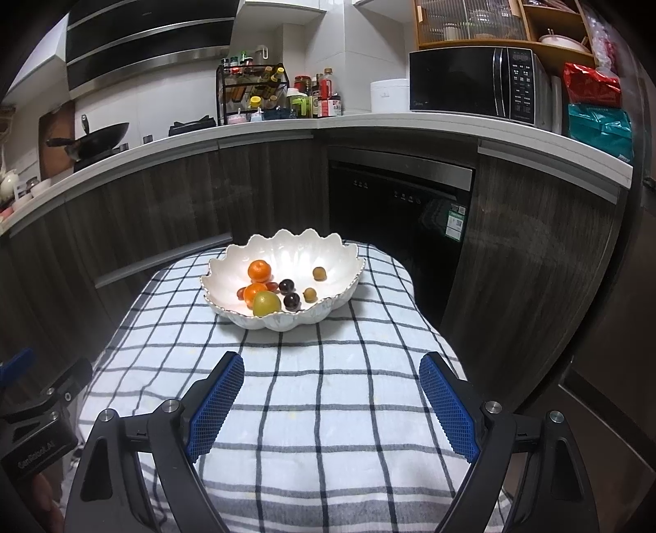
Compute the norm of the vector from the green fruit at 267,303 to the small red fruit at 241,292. 4 inches
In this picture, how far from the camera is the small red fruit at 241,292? 17 inches
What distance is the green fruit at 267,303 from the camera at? 15 inches
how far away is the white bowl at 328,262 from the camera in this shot 20 inches
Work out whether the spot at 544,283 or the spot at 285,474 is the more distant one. the spot at 544,283
